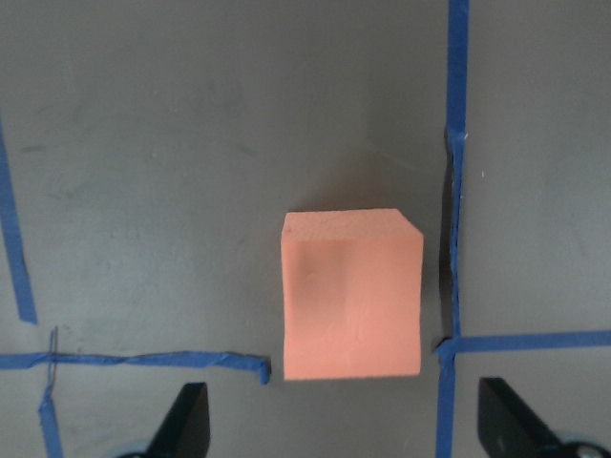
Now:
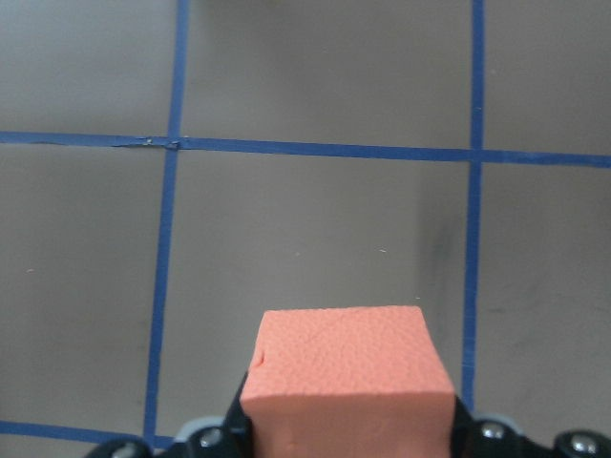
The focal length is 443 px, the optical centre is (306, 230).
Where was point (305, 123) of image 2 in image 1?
out of view
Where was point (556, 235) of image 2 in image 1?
[101, 19]
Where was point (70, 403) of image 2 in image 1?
out of view
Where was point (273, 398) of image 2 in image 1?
moved
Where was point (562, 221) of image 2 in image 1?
out of view
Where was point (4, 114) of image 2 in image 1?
out of view
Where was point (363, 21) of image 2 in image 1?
out of view
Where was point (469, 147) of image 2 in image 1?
out of view
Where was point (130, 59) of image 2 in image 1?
out of view
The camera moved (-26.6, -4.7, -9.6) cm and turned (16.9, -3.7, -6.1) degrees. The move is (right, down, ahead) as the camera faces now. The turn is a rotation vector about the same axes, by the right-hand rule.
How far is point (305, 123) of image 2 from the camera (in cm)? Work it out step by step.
Match in image 1: out of view, so can't triangulate
Estimated depth ~ 35.4 cm
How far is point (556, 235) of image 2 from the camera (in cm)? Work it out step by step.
Match in image 1: (101, 19)
Lens distortion: small
Without the rotation = (101, 19) rotated by (-16.9, 3.7, 6.1) degrees = (166, 150)
Shift in x = 166 - 556 = -390 px
Pixels from centre = 166 - 306 = -140 px
Depth = (focal length * move right - pixels from centre * move ahead) / shift = (443 * (-26.6) - (-140) * (-9.6)) / (-390) = (-11783.8 - 1344) / (-390) = -13127.8 / (-390) = 33.7 cm
